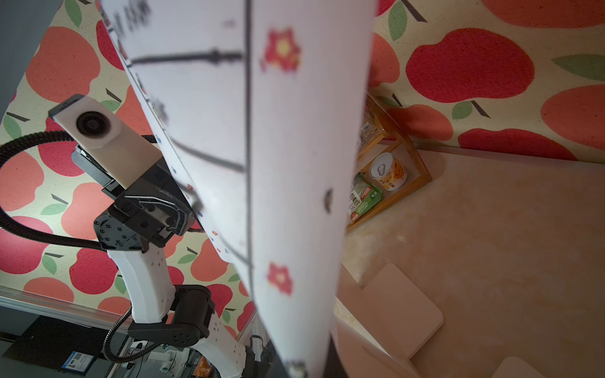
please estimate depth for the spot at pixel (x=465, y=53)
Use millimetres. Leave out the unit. 311
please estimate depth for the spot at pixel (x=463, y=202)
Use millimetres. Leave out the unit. 422
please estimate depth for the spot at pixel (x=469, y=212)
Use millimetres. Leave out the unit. 405
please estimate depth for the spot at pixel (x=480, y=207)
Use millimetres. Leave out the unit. 394
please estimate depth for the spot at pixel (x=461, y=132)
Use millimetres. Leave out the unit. 461
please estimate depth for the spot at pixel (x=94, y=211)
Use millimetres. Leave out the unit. 682
